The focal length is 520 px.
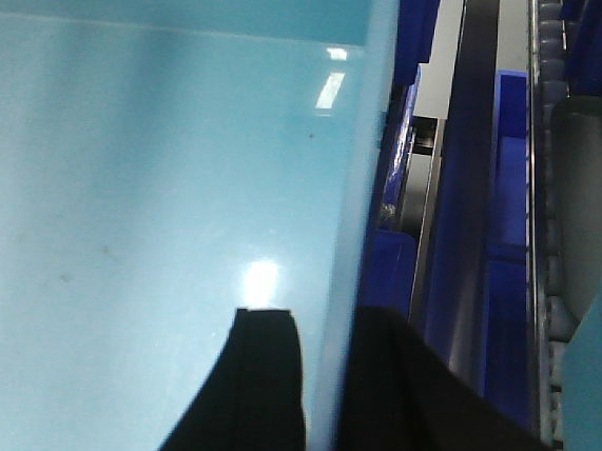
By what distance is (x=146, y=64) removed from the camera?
0.215 metres

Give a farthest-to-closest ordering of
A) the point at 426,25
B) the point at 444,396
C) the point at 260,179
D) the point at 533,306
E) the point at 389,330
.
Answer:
1. the point at 426,25
2. the point at 533,306
3. the point at 260,179
4. the point at 389,330
5. the point at 444,396

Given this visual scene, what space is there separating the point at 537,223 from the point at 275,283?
0.929 feet

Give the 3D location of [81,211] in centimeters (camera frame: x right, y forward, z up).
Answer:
(-8.6, 20.8, 0.6)

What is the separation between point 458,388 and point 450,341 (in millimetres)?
284

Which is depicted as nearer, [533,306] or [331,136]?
[331,136]

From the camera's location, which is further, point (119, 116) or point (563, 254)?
point (563, 254)

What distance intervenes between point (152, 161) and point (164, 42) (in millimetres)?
54

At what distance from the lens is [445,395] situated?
0.263 ft

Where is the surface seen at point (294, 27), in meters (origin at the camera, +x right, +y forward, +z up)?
(-0.003, 0.216, 0.083)

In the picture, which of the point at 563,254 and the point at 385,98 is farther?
the point at 563,254

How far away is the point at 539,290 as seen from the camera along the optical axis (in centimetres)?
38.0

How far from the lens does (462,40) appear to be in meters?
0.538

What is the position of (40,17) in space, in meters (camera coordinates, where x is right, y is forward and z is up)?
(-0.113, 0.227, 0.090)

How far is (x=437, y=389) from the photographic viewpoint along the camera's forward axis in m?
0.082

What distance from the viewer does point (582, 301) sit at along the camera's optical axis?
1.168ft

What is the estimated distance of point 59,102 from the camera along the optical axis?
21.6 cm

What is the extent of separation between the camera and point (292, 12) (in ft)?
0.698

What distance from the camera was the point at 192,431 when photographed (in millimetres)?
76

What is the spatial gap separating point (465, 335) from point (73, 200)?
0.850 feet

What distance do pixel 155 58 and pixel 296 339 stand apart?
159 millimetres

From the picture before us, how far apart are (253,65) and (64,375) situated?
0.141 metres

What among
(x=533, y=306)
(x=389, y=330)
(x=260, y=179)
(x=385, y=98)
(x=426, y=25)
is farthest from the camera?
(x=426, y=25)
